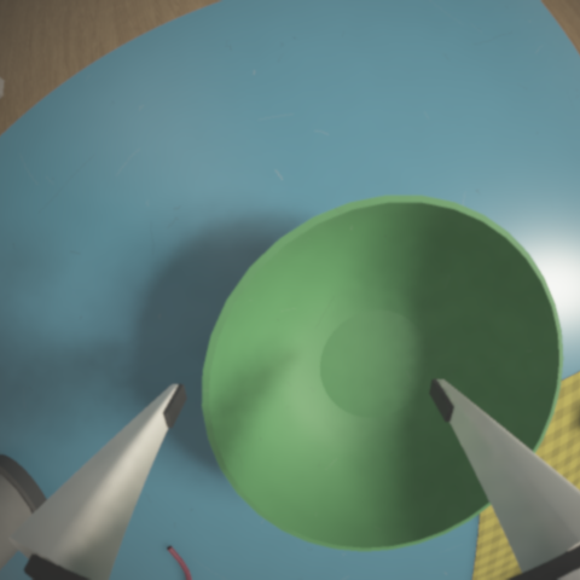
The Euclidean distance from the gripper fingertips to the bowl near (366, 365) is 7.5 cm.
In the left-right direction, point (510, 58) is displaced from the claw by 17.5 cm to the right.
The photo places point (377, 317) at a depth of 18.5 cm.
